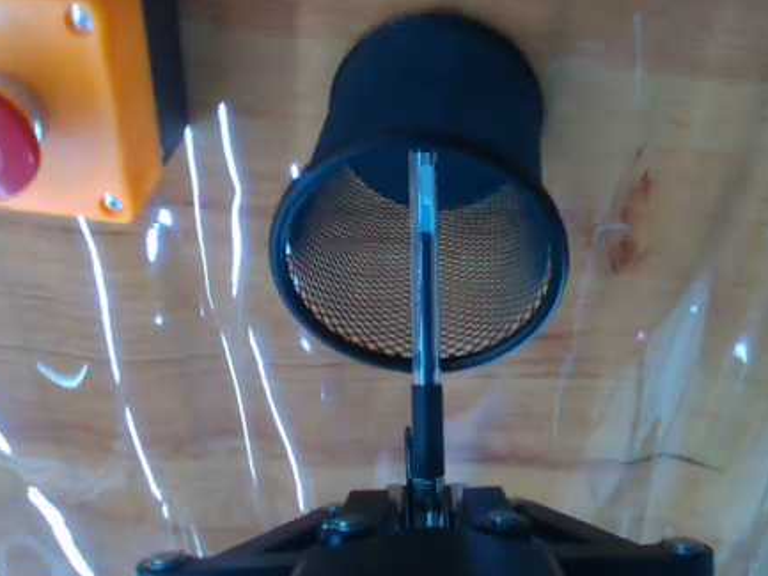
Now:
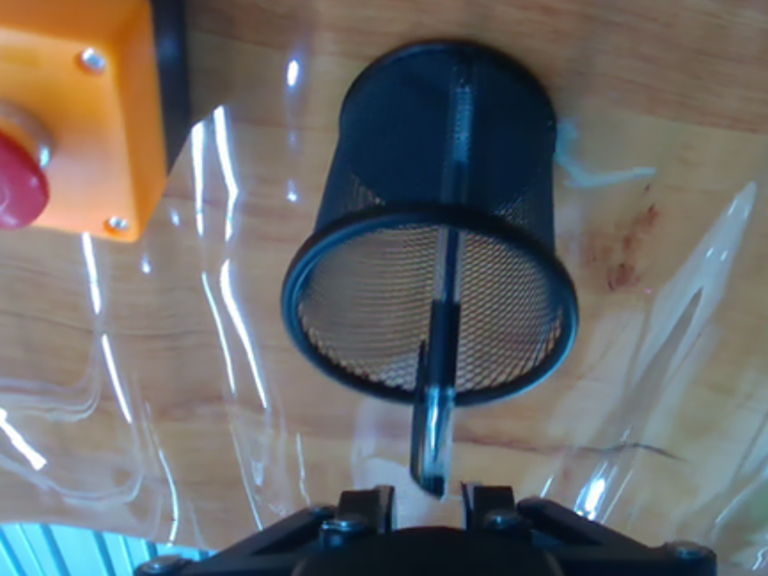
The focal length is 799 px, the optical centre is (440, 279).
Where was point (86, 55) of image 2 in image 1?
[74, 13]
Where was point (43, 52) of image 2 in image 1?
[34, 16]
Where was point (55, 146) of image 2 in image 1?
[49, 119]
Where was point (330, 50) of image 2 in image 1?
[317, 33]
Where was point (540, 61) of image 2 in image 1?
[519, 25]
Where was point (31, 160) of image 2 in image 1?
[25, 126]
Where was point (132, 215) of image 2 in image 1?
[125, 193]
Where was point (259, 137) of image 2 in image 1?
[256, 129]
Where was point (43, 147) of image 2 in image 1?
[37, 121]
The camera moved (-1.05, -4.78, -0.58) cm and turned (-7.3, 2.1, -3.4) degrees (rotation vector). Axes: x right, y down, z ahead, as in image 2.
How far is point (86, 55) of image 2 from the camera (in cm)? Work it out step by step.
In image 1: (74, 13)
Lens distortion: small
Corrected for the turn = (74, 13) rotated by (7.3, -2.1, 3.4) degrees = (37, -136)
Parallax in y = -136 - 55 = -191 px
Pixels from centre = -136 - 279 = -415 px
Depth = (focal length * move down - pixels from centre * move ahead) / parallax = (799 * (-4.78) - (-415) * (-0.58)) / (-191) = (-3819.22 - 240.7) / (-191) = -4059.92 / (-191) = 21.3 cm
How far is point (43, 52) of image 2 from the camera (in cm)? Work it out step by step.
In image 1: (34, 16)
Lens distortion: small
Corrected for the turn = (34, 16) rotated by (7.3, -2.1, 3.4) degrees = (-7, -136)
Parallax in y = -136 - 52 = -188 px
Pixels from centre = -136 - 279 = -415 px
Depth = (focal length * move down - pixels from centre * move ahead) / parallax = (799 * (-4.78) - (-415) * (-0.58)) / (-188) = (-3819.22 - 240.7) / (-188) = -4059.92 / (-188) = 21.6 cm
